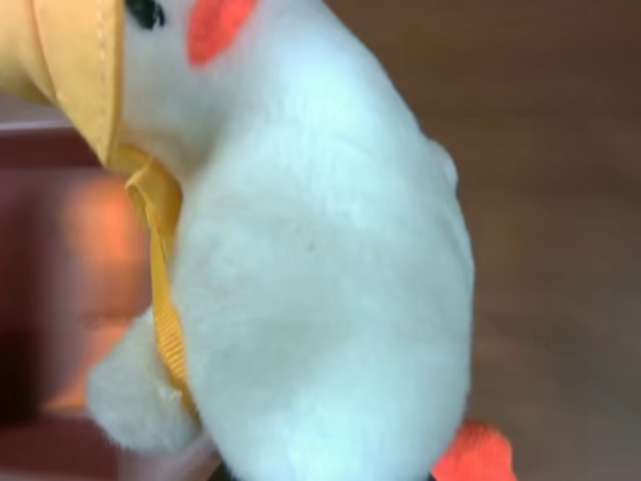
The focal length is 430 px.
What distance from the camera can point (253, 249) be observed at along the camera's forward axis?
6.3 centimetres

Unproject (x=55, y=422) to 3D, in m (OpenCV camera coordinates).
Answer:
(-0.196, 0.135, 0.323)

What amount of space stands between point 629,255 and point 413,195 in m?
0.257

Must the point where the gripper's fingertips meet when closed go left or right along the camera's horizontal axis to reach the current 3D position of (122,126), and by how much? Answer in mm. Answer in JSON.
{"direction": "left", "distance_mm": 36}

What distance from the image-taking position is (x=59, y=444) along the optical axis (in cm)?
28.2

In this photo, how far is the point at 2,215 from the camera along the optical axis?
1.055ft

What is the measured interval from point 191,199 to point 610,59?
305 mm

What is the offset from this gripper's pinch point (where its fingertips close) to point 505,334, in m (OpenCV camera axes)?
(0.115, 0.025, 0.175)

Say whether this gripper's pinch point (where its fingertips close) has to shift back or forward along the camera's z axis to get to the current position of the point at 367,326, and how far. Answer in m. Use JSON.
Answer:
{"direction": "back", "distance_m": 0.034}

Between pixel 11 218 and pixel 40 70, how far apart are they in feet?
1.024

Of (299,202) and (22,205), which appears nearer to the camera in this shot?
(299,202)

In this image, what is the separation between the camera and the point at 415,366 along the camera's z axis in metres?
0.062

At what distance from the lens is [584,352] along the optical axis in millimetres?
259

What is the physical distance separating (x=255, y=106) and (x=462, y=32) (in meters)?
0.272

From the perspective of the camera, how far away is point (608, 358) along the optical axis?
256 millimetres

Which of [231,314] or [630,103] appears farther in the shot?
[630,103]

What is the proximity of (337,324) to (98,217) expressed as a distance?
32.6 cm

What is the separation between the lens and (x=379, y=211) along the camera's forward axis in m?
0.066

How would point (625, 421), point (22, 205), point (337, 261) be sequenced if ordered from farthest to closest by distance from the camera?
1. point (22, 205)
2. point (625, 421)
3. point (337, 261)

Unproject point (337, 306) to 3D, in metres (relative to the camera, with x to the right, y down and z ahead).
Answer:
(0.002, 0.009, 0.061)

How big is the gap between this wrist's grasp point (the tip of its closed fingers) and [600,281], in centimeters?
23.8

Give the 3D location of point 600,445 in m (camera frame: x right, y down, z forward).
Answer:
(0.168, 0.123, 0.254)

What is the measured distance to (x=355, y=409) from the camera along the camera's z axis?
5.7 cm

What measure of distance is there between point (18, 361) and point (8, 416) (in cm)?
3.9

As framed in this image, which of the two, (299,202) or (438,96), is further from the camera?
(438,96)

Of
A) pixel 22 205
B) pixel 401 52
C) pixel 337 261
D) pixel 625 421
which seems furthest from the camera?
pixel 22 205

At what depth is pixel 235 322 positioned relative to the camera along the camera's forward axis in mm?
62
